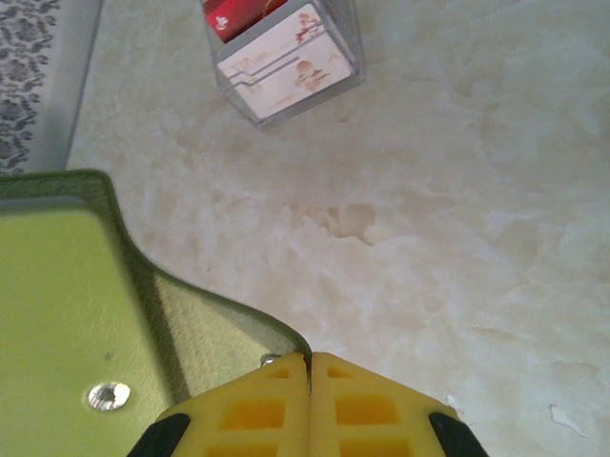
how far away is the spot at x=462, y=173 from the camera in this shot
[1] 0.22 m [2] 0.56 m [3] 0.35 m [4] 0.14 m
[1] 0.22 m
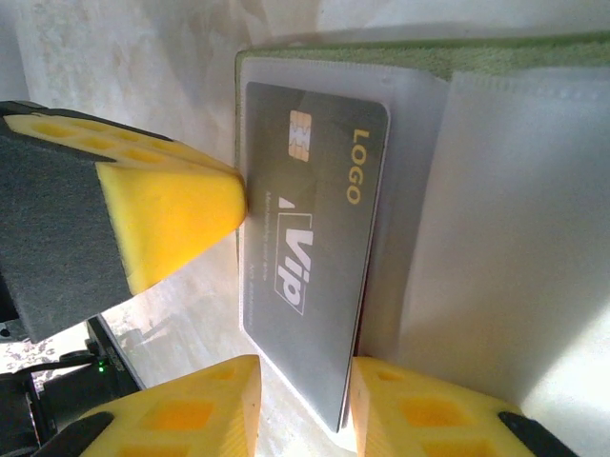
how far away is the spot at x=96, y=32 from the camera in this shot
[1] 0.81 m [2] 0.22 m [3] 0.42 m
[2] 0.22 m
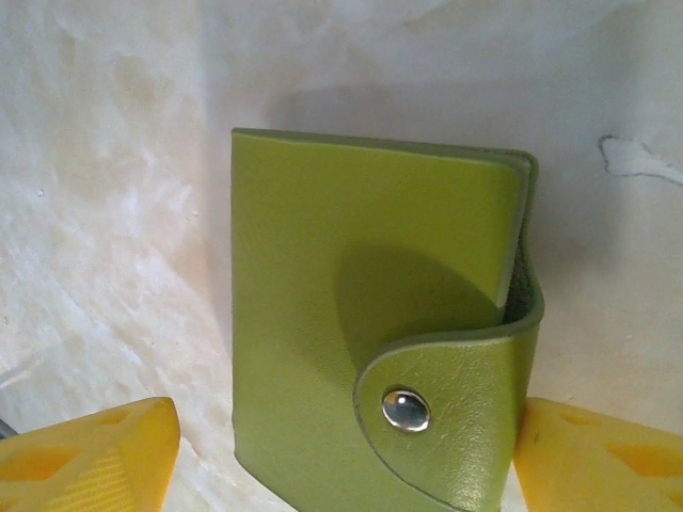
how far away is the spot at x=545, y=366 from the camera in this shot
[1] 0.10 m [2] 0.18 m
[1] 0.10 m
